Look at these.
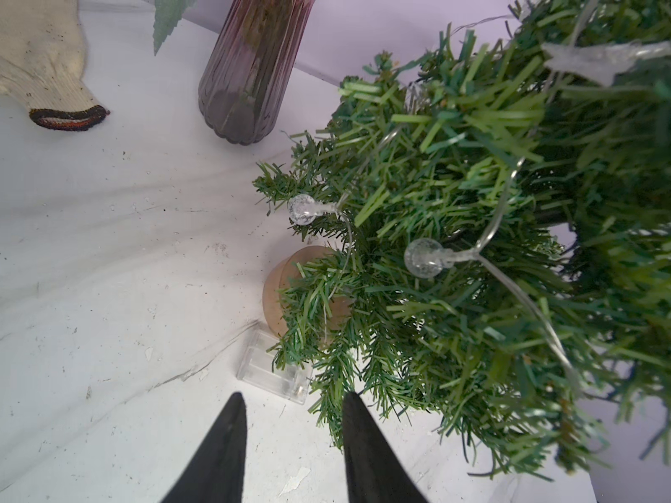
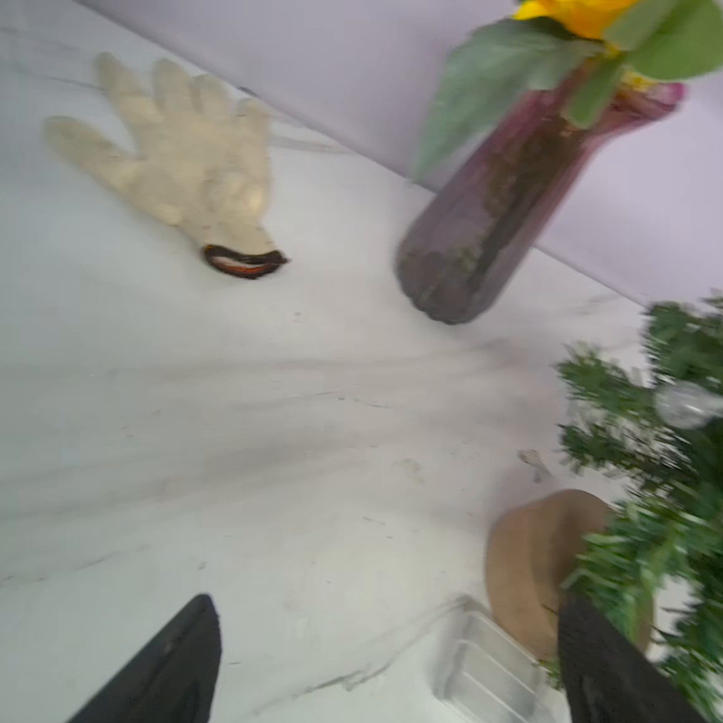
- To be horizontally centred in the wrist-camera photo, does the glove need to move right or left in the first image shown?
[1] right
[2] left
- 1
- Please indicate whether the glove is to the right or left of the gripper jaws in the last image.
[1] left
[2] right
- 1
